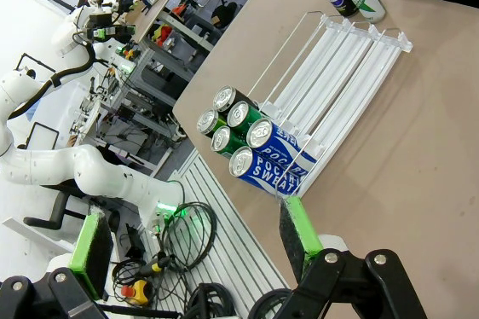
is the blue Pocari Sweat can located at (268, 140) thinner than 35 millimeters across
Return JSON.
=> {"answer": false}
